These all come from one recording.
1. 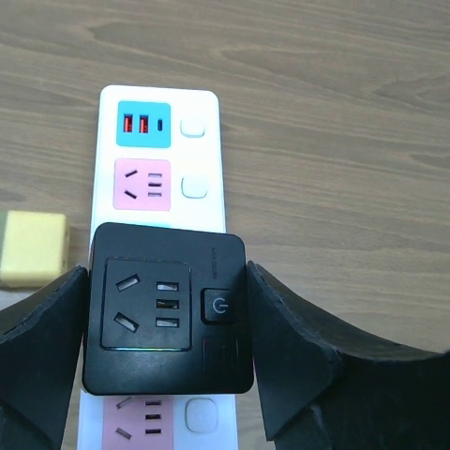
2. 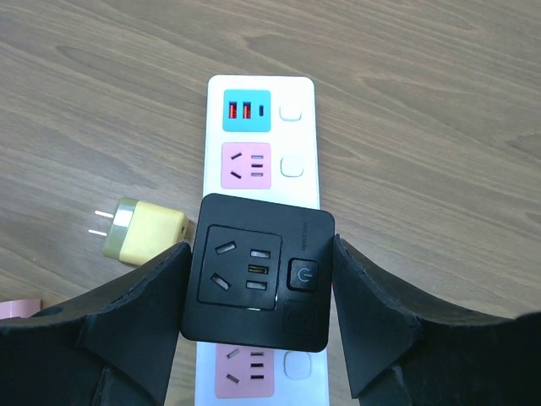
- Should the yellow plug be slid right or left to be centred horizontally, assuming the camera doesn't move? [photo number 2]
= right
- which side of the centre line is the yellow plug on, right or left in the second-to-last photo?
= left
